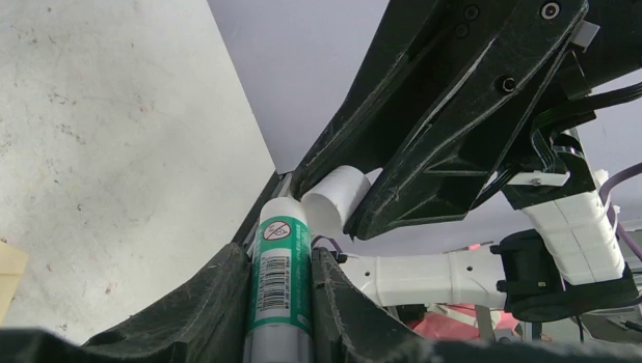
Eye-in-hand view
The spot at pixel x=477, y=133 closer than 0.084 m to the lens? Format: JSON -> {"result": false}
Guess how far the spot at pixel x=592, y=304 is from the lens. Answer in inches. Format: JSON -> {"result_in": 18.2}
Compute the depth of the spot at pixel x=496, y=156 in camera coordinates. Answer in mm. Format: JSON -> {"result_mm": 206}
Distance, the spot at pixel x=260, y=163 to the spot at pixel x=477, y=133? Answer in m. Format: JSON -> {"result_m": 0.583}
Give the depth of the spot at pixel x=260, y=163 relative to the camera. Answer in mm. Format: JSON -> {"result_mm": 761}
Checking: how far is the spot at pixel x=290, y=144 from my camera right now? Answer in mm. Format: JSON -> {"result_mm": 847}
